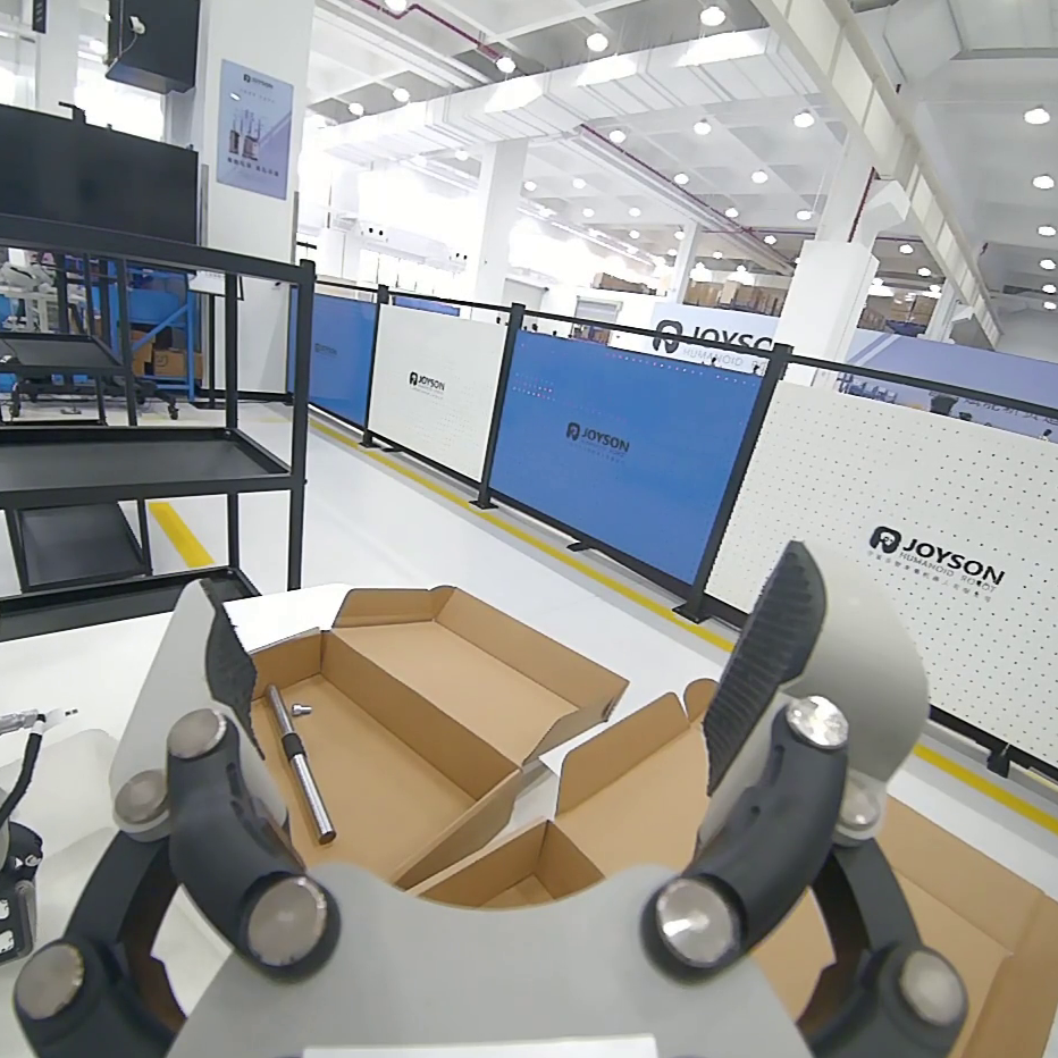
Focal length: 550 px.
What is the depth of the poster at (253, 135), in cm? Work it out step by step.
True size ≈ 55.2 cm
Endpoints: (250, 191), (258, 72)
Size in pixels = √((258 − 250)² + (191 − 72)²) = 119 px
Distance from the camera = focal length × true size / size in pixels = 550 × 55.2 / 119 = 255.1 cm
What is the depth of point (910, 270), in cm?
545.9
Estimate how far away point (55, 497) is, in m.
0.72
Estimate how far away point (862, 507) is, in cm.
163.1
